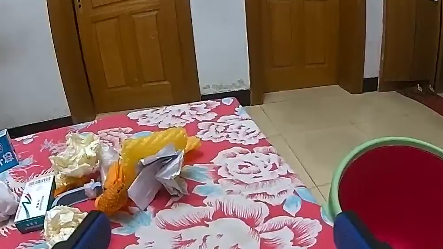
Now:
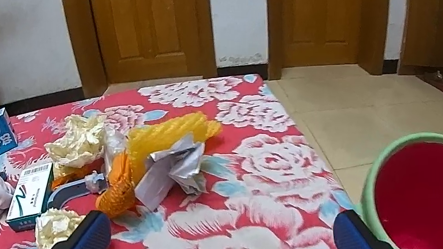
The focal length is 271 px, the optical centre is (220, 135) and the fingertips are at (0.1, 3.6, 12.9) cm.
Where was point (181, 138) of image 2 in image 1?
[165, 146]
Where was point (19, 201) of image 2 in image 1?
[25, 206]
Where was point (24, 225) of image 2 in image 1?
[31, 226]
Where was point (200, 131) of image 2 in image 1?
[180, 141]
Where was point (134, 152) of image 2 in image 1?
[127, 159]
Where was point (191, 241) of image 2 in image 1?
[176, 231]
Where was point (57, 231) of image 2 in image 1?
[64, 222]
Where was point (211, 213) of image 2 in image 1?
[192, 210]
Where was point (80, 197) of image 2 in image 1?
[80, 202]
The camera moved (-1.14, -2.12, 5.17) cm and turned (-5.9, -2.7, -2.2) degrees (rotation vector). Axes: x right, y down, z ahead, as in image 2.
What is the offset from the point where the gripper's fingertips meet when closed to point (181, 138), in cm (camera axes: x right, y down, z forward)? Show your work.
Same point in image 1: (165, 146)
Lens distortion: small
Without the rotation = (165, 146) rotated by (5.9, 2.7, 2.2) degrees = (178, 116)
Shift in y = 116 - 138 = -22 px
Pixels from centre = 116 - 135 = -19 px
Depth = (focal length · move down - pixels from centre · move ahead) / shift = (271 · (-2.12) - (-19) · 5.17) / (-22) = (-574.52 - (-98.23)) / (-22) = -476.29 / (-22) = 21.6 cm
Right of the camera = (x - centre x) · depth / focal length = (181 - 220) · 21.6 / 271 = -3.1 cm
Down from the camera = (y - centre y) · depth / focal length = (138 - 135) · 21.6 / 271 = 0.2 cm
From the fingertips = (right, down, depth) - fingertips = (-3.1, 0.2, 21.6) - (0.1, 3.6, 12.9) = (-3.2, -3.4, 8.7) cm
Would the fingertips close on that exact spot? no
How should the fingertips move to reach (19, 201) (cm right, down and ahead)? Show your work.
Same point in image 1: (25, 206)
Lens distortion: large, but it has little effect on this depth
Without the rotation = (25, 206) rotated by (5.9, 2.7, 2.2) degrees = (45, 168)
Shift in y = 168 - 201 = -33 px
Pixels from centre = 168 - 135 = 33 px
Depth = (focal length · move down - pixels from centre · move ahead) / shift = (271 · (-2.12) - 33 · 5.17) / (-33) = (-574.52 - 170.61) / (-33) = -745.13 / (-33) = 22.6 cm
Right of the camera ≈ -21.7 cm
Down from the camera ≈ 7.1 cm
From the fingertips = (right, down, depth) - fingertips = (-21.7, 7.1, 22.6) - (0.1, 3.6, 12.9) = (-21.8, 3.5, 9.7) cm
Would the fingertips close on that exact spot? no
